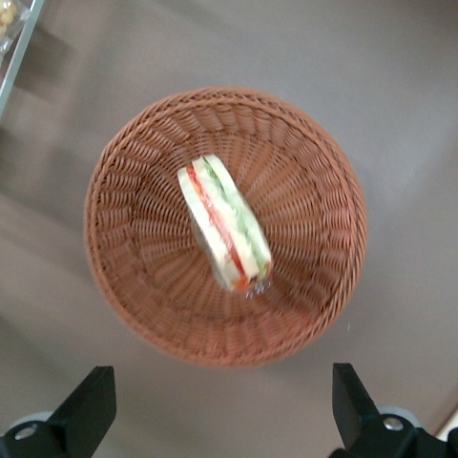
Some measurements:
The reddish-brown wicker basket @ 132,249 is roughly 11.5 inches across.
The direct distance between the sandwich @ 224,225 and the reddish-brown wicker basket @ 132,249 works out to 6.1 inches.
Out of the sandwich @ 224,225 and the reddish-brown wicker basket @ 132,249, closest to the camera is the sandwich.
